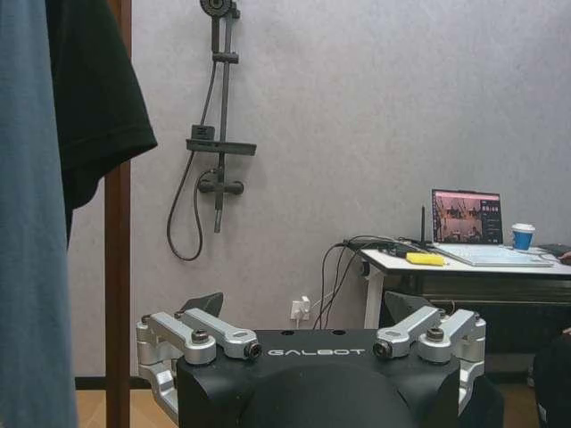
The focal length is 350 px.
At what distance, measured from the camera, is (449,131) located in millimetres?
1639

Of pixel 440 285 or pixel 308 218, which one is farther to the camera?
pixel 308 218

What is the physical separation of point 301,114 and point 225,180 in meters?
0.442

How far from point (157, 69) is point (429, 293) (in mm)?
1373

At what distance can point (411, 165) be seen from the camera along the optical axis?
5.367ft

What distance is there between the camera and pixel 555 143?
5.627 ft

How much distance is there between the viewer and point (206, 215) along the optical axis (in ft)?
5.046

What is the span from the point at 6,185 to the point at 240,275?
136.2 cm

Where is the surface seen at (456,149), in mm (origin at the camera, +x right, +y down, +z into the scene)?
(802, -325, 1654)

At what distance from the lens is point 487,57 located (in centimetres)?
162.0

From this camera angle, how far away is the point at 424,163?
1.643 meters

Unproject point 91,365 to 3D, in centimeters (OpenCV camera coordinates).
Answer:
(-87.3, 65.9, 155.1)

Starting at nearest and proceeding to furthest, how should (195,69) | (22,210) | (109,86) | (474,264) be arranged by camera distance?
(22,210) → (109,86) → (474,264) → (195,69)

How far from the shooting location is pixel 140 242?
1519 millimetres

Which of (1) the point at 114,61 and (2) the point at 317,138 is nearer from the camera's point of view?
(1) the point at 114,61

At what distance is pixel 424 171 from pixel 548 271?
0.650m

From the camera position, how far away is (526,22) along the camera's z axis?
63.94 inches

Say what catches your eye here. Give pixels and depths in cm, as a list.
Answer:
- teal-blue shirt (30, 232): 27.7 cm
- garment (96, 99): 33.2 cm
